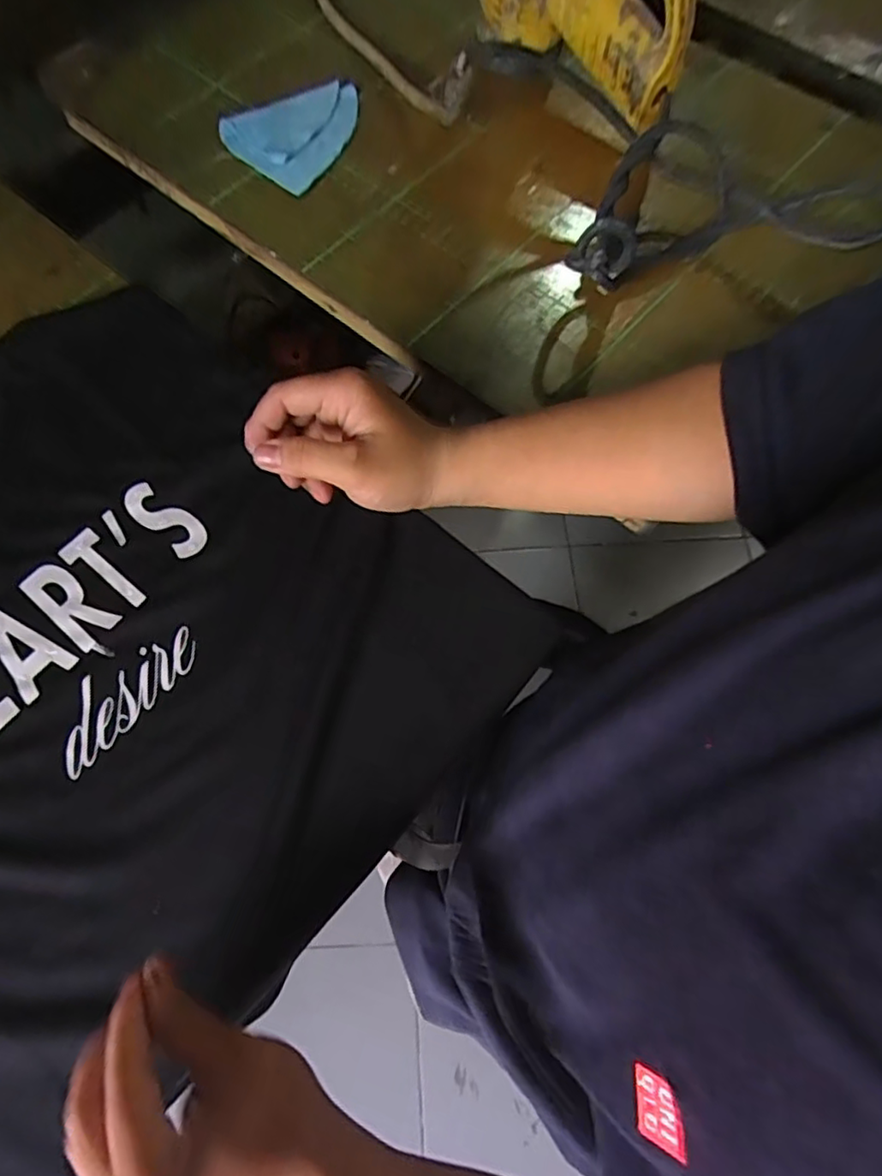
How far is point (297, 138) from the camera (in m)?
0.464
